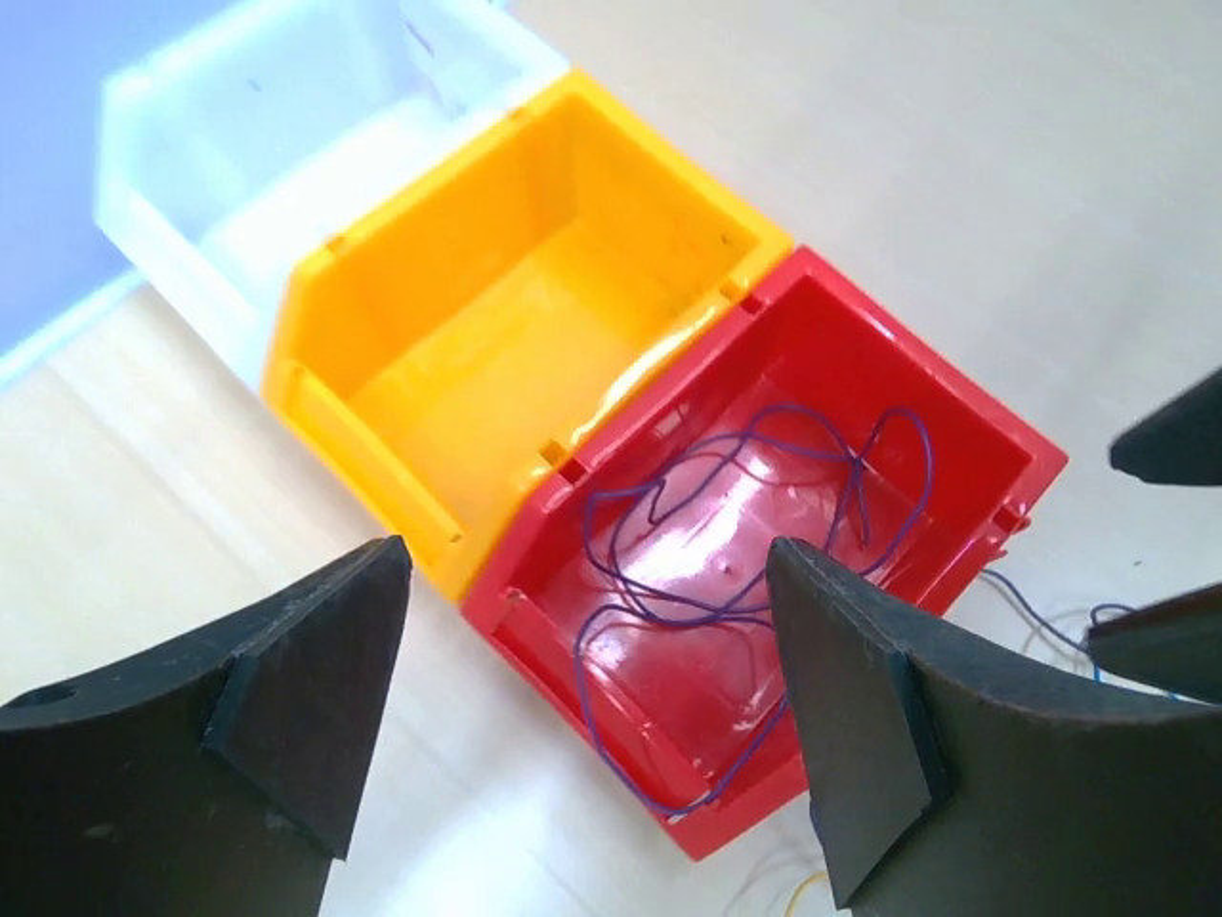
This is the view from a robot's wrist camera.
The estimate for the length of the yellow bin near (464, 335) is 18 centimetres.
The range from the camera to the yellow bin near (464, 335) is 34 centimetres.
